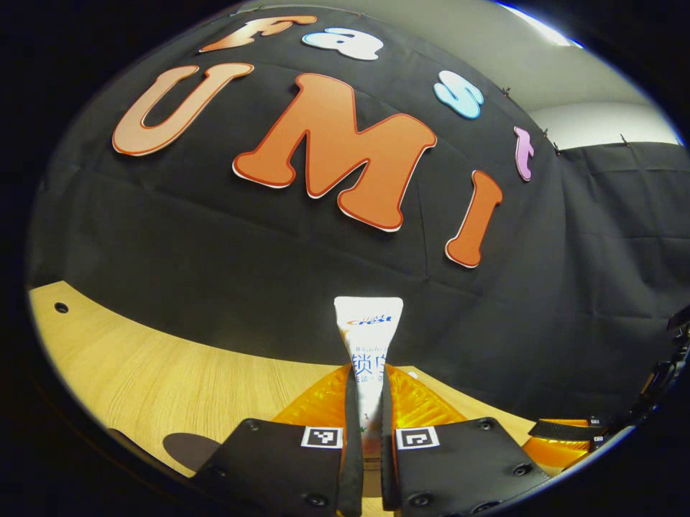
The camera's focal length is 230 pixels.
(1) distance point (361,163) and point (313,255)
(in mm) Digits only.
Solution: 239
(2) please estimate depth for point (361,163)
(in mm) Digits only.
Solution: 441
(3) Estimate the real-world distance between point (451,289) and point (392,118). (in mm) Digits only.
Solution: 524
